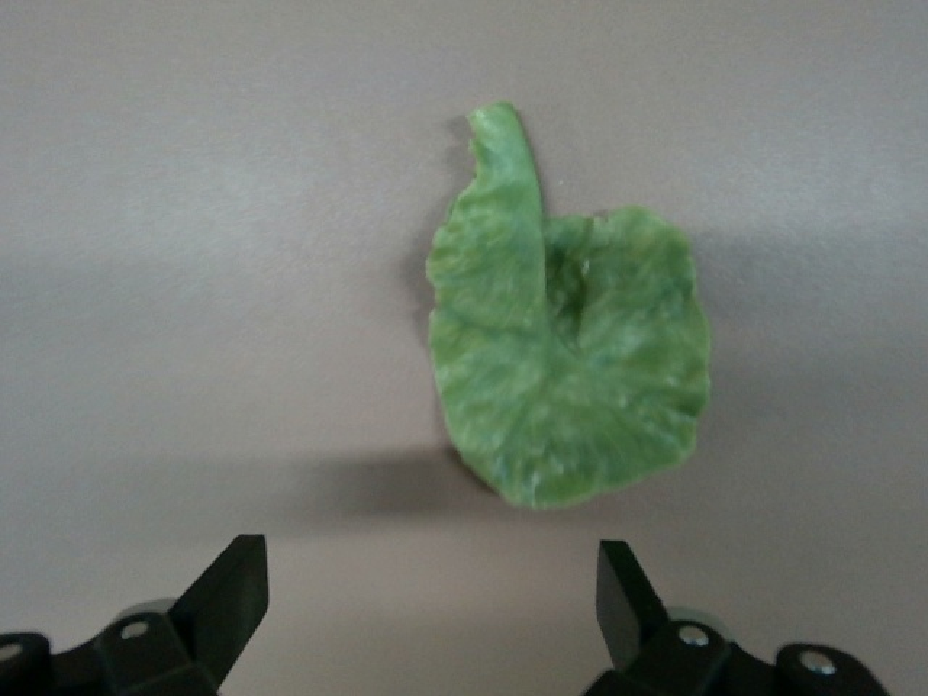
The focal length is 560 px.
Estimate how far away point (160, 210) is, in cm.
20.5
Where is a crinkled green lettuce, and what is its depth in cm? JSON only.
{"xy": [569, 329], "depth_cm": 21.5}
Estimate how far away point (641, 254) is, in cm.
20.8
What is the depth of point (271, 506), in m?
0.226
